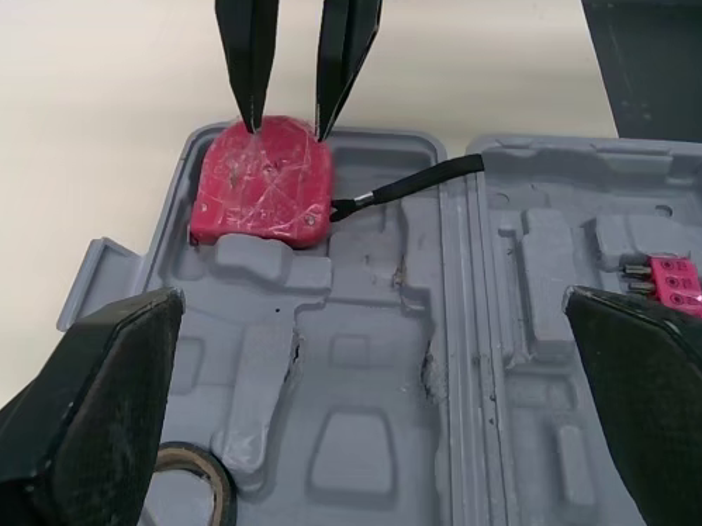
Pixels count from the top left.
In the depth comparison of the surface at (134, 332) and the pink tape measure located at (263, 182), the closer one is the surface at (134, 332).
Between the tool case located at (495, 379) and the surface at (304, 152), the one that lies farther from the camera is the surface at (304, 152).
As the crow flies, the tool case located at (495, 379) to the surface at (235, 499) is 3.8in.
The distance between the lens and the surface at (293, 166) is 9.3in.
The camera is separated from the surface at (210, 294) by 8.8in.
